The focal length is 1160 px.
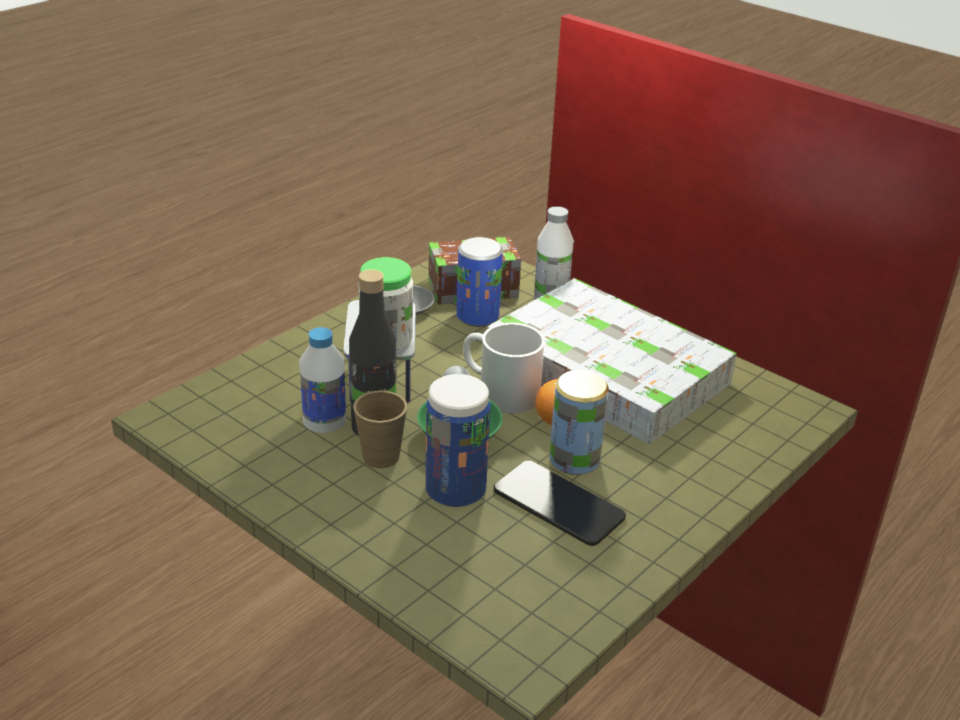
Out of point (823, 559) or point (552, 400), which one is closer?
point (552, 400)

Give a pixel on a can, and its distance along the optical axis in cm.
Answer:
(578,422), 142.5 cm

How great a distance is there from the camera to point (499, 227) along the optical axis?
3.868 metres

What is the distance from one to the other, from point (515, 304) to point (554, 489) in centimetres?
45.6

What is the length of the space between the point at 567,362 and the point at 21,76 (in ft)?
13.181

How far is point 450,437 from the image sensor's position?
135.1 cm

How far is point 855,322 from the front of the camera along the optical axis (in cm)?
182.4

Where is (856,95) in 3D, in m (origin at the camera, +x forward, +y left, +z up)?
(5.012, -1.628, 1.143)

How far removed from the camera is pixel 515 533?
1382 millimetres

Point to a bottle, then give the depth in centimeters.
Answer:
(553, 253), 175.0 centimeters

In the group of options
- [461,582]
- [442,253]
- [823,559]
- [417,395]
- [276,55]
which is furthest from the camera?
[276,55]

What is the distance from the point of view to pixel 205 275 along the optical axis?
11.600 feet

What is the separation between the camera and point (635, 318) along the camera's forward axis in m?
1.697

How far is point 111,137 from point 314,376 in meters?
3.229

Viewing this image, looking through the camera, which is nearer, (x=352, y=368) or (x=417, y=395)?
(x=352, y=368)

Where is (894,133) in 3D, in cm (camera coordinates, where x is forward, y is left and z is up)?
(165.6, -59.2, 32.4)

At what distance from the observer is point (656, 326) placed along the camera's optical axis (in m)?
1.680

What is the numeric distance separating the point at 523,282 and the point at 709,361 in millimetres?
388

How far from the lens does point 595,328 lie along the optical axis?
1.670 metres
